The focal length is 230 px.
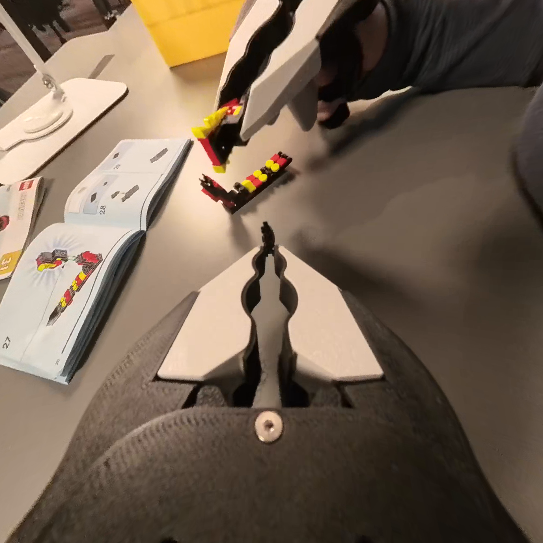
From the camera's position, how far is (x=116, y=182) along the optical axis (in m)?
0.246

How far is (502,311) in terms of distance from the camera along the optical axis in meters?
0.142

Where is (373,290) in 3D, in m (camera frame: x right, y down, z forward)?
(0.072, 0.013, 0.161)

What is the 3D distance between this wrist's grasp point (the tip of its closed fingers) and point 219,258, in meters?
0.061

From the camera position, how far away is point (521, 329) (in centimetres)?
13.6

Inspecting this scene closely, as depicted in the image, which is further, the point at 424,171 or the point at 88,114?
the point at 88,114

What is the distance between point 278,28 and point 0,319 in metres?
0.318

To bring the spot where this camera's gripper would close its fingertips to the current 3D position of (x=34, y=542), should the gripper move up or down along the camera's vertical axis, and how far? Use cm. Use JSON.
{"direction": "down", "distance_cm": 6.1}

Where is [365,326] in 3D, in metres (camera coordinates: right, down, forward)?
(0.033, 0.019, 0.080)

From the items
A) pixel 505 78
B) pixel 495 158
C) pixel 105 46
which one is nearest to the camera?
pixel 495 158

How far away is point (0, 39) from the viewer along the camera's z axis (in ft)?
10.238

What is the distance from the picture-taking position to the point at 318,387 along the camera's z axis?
2.73 inches

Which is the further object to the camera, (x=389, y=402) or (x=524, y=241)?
(x=524, y=241)

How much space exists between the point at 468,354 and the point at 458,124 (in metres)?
0.212

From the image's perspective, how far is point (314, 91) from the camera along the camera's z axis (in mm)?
164

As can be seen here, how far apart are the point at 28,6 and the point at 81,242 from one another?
9.499 feet

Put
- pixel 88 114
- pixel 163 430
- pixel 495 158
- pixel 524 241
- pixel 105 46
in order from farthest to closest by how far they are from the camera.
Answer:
pixel 105 46, pixel 88 114, pixel 495 158, pixel 524 241, pixel 163 430

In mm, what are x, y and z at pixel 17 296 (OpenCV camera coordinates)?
(-221, 22, 199)

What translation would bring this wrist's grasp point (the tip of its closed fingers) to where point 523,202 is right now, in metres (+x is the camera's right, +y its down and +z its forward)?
(0.188, -0.036, 0.018)

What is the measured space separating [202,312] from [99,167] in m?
0.290

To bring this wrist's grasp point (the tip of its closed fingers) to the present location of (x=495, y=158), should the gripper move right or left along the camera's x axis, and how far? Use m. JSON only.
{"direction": "right", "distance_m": 0.188}

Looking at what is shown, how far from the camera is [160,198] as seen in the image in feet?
0.780

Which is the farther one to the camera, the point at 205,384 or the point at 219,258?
the point at 219,258

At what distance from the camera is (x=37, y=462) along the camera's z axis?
0.482 ft

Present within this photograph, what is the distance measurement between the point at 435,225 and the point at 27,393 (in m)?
0.332

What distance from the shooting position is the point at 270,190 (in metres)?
0.218

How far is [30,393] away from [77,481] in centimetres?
19.2
